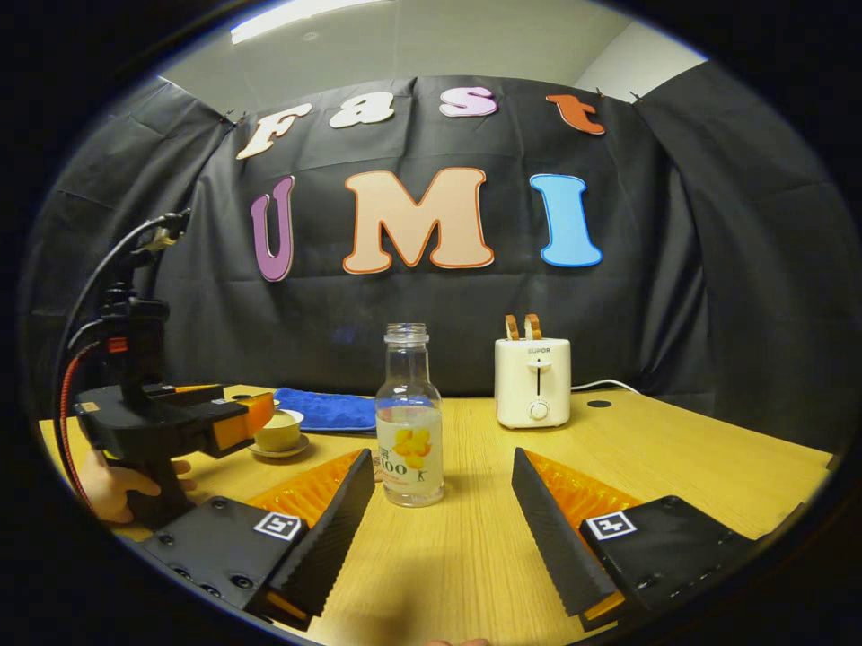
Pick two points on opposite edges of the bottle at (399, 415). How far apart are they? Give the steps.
True size ≈ 5.8 cm
Opposite edges: (375, 416), (442, 414)
Size in pixels = √((442 − 375)² + (416 − 414)²) = 67 px
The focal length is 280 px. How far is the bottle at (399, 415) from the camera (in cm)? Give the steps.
Depth = focal length × true size ÷ size in pixels = 280 × 5.8 ÷ 67 = 24.2 cm
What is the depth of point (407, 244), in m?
0.677
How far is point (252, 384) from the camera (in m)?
0.663
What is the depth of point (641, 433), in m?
0.352
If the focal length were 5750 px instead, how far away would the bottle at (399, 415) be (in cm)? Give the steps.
Depth = focal length × true size ÷ size in pixels = 5750 × 5.8 ÷ 67 = 497.8 cm
